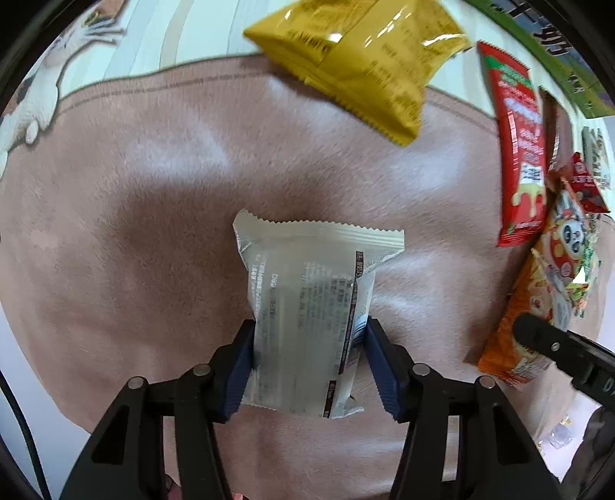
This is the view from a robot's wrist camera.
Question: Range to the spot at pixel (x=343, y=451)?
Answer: 13.5 centimetres

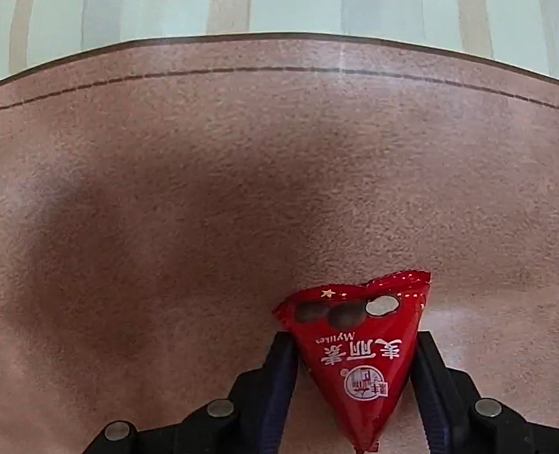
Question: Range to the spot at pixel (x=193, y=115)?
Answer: 9.8 centimetres

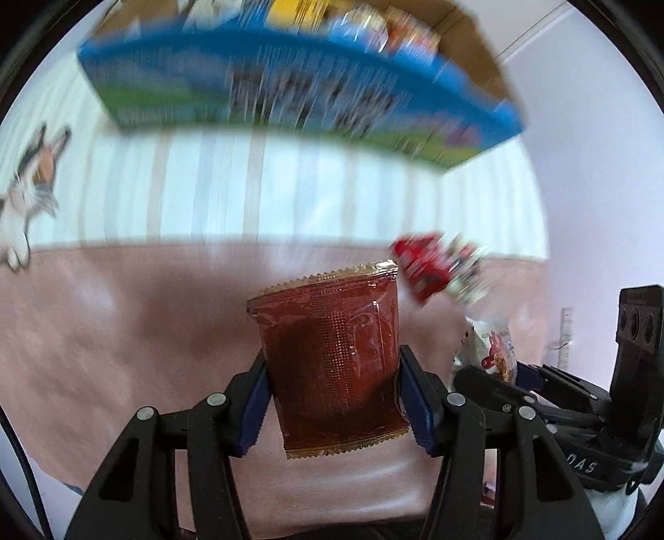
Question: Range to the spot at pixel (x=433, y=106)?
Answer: 12.7 centimetres

